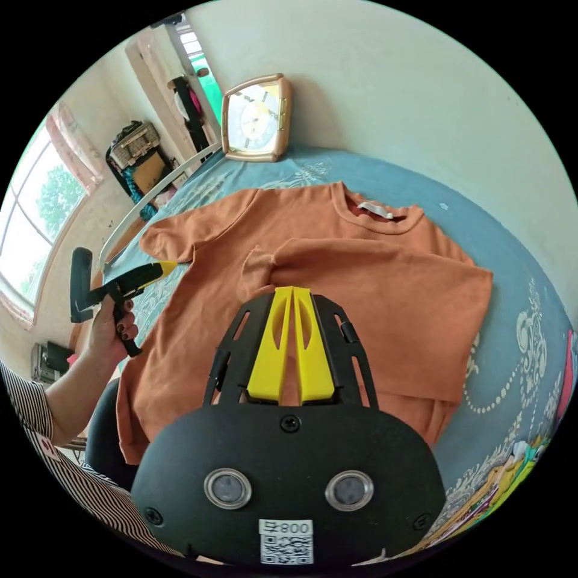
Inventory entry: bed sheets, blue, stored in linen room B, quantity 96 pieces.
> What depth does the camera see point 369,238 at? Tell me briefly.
Around 0.336 metres.
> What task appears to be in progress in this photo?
A person appears to be folding a garment on a bed using hand-held grippers.
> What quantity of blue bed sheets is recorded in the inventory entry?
The inventory entry records a quantity of 96 pieces.
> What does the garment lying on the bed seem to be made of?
The garment seems to be made of soft knitted fabric.
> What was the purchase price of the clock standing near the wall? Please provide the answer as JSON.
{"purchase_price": null, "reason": "The price of the clock cannot be determined from the photo."}
